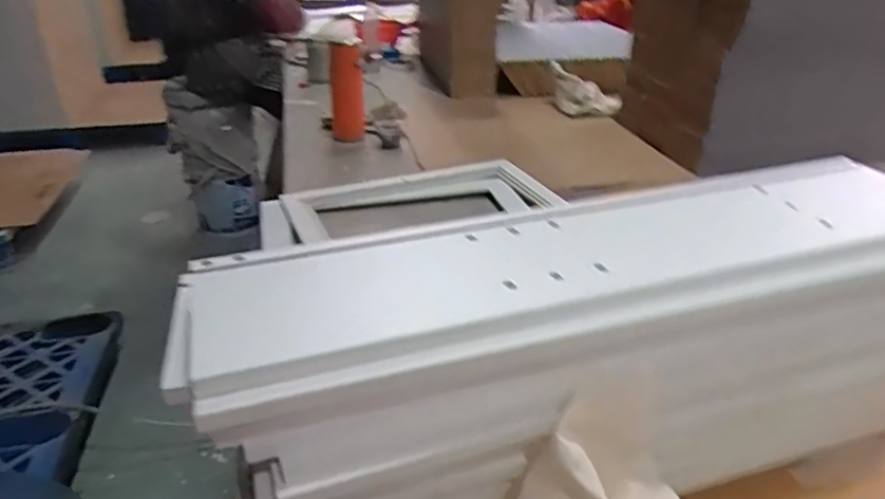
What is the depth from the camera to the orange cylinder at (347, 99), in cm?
134.2
